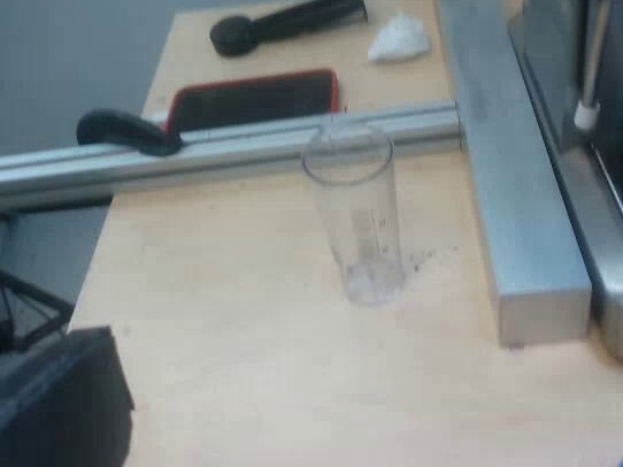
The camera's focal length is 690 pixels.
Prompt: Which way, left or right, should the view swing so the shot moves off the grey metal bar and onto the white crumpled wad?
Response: Left

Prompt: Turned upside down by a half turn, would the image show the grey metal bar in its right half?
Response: No

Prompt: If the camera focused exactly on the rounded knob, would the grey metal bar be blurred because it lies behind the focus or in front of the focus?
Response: In front of the focus

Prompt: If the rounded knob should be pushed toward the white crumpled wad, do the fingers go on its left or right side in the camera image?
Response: Left

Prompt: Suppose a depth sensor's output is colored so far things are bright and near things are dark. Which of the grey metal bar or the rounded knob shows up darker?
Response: The grey metal bar

